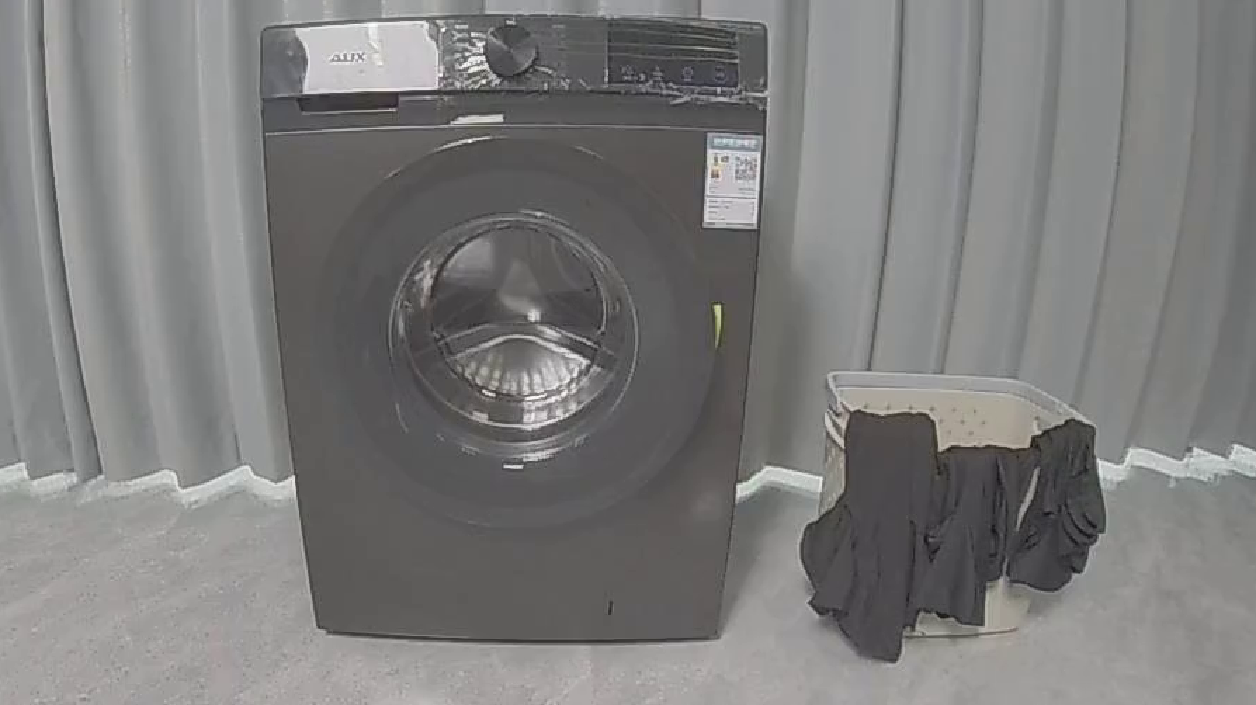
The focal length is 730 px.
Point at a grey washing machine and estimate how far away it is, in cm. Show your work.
Location: (512, 218)
Edges: (278, 327), (750, 327)
Size in the image = 750 - 278 = 472 px
Real size ~ 58.6 cm
Distance from the camera = focal length * real size / size in the image = 730 * 58.6 / 472 = 90.6 cm
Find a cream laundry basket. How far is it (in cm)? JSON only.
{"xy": [979, 413], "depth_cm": 113.7}
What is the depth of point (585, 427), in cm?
90.7
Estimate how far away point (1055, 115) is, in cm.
131.2
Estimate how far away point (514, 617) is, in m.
1.018
